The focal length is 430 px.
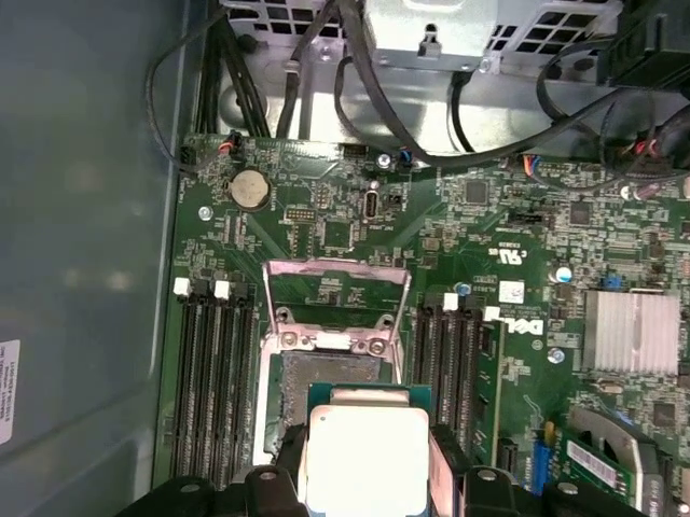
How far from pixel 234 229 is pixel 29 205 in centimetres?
11.4

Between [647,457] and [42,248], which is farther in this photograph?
[647,457]

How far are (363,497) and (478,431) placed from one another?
9.0cm

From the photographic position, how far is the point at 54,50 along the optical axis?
12.5cm

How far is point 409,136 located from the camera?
19.6cm

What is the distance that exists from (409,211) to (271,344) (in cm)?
10.3

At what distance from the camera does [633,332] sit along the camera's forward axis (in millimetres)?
219

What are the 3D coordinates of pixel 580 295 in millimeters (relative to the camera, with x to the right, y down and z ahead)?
(129, 18, 231)

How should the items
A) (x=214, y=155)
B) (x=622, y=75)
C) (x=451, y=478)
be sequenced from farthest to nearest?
(x=214, y=155)
(x=622, y=75)
(x=451, y=478)

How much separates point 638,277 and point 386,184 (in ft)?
0.483

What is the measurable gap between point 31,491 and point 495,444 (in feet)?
0.594

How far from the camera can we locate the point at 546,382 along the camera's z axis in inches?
9.02

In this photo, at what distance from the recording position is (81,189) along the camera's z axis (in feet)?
0.483

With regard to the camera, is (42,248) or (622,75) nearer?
(42,248)

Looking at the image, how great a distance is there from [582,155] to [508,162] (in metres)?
0.053

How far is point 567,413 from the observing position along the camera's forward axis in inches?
8.99

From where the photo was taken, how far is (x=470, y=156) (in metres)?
0.226

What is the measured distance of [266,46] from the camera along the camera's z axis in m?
0.254

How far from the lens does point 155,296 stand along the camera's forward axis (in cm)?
22.0

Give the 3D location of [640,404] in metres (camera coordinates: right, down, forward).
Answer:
(0.161, 0.077, 0.229)

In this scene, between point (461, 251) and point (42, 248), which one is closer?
point (42, 248)

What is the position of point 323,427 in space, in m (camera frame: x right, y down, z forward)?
(-0.007, 0.057, 0.149)

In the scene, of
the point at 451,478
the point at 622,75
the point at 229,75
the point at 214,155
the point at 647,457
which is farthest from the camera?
the point at 229,75
